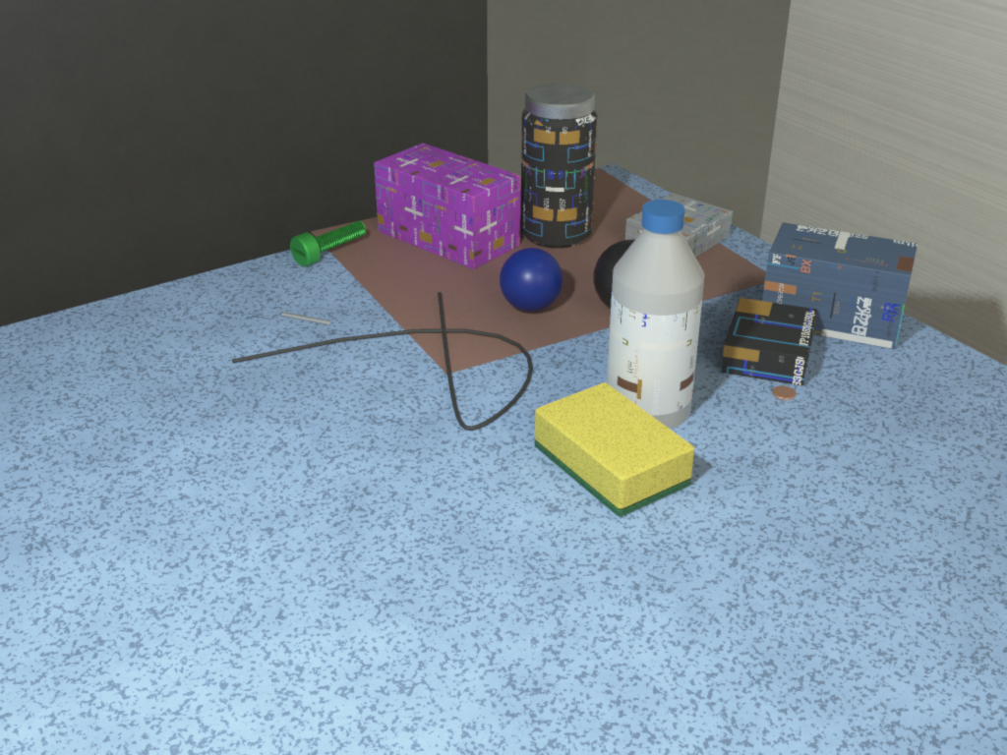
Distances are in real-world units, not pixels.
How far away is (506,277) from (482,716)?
46.0 cm

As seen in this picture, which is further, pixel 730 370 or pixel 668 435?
pixel 730 370

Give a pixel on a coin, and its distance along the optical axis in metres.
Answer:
(784, 392), 0.942 metres

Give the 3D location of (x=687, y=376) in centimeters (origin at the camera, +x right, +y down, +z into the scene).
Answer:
(13.9, -0.1, 88.6)

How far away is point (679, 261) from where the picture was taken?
0.84 metres

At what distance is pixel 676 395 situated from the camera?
0.89 metres

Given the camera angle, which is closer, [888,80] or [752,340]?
[752,340]

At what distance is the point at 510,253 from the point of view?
3.796ft

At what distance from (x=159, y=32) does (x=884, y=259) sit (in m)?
0.80

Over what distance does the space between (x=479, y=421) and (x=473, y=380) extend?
2.29 inches

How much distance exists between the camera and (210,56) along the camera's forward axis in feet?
4.35

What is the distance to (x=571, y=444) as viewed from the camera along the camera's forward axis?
0.83m

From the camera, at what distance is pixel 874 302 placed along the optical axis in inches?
38.88

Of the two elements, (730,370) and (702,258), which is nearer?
(730,370)

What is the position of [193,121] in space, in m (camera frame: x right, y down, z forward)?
(-0.356, -0.294, 1.349)

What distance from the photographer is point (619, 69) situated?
4075 mm

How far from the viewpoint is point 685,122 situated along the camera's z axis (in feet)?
11.93

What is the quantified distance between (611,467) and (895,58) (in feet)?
2.45
